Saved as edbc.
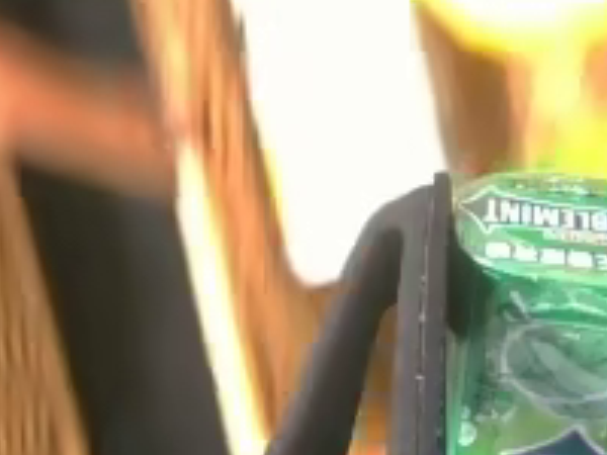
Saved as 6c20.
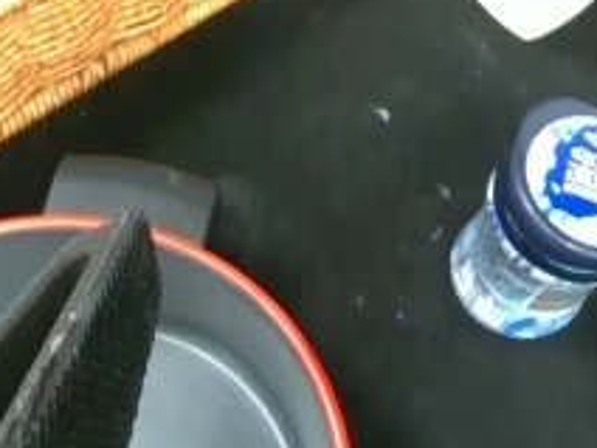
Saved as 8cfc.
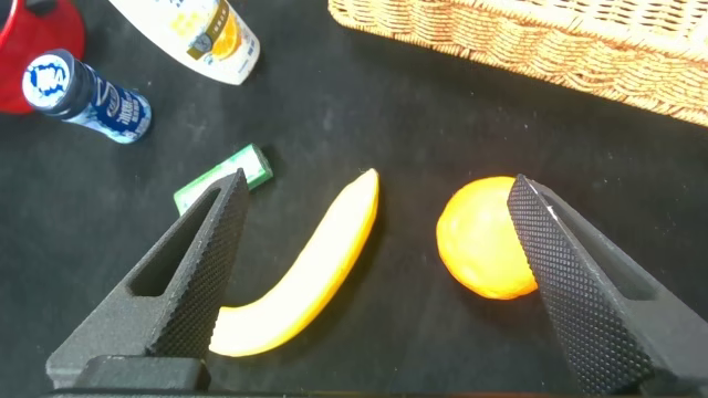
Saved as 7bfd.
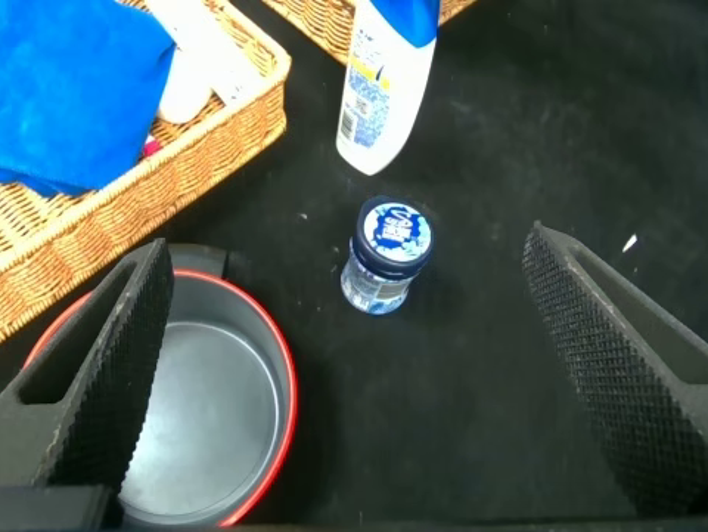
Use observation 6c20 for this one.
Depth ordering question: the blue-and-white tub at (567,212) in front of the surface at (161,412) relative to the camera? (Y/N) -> Y
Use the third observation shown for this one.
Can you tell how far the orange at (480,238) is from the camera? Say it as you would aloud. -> nineteen centimetres
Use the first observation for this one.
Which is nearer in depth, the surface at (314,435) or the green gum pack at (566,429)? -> the surface at (314,435)
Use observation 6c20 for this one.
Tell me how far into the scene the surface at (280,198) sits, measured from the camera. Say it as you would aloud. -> thirty-two centimetres
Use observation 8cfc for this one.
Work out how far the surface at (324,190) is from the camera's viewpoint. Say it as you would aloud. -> twenty-nine centimetres
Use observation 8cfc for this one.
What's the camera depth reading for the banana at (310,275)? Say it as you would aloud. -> twenty-four centimetres
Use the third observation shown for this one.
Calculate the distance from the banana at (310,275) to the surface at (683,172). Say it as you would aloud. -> twenty-four centimetres
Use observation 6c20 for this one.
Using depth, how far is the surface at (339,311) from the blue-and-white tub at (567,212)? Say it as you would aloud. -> nine centimetres
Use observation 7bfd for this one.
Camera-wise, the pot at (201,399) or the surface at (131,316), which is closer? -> the surface at (131,316)
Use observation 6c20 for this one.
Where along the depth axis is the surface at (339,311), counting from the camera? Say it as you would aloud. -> thirty centimetres
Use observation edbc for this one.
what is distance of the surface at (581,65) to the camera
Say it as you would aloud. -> twenty-five centimetres
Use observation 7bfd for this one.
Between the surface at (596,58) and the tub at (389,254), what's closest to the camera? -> the tub at (389,254)
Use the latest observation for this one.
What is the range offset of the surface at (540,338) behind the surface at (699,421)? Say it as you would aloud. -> twenty-eight centimetres
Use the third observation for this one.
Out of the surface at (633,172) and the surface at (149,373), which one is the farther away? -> the surface at (633,172)
